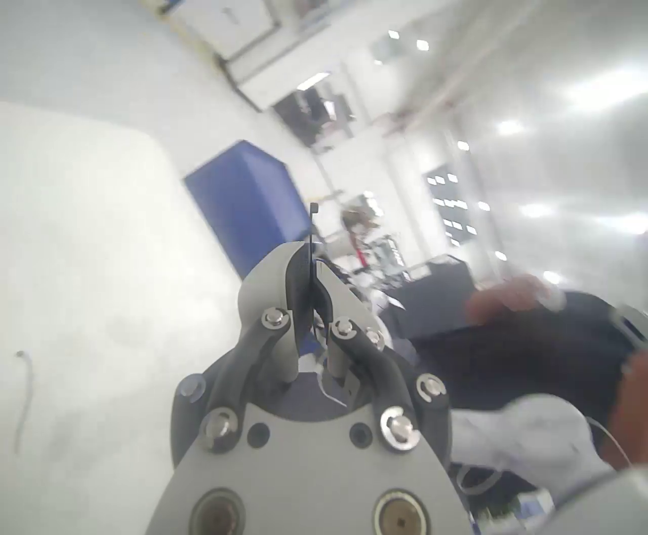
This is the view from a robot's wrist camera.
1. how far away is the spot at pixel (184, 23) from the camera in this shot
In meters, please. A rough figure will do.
2.68
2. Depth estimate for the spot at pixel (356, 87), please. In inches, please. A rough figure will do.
247
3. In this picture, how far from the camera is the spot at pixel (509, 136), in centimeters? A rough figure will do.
504
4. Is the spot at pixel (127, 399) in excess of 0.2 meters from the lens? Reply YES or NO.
YES
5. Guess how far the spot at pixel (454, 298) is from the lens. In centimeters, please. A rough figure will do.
181
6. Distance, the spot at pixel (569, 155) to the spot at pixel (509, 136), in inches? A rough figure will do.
56
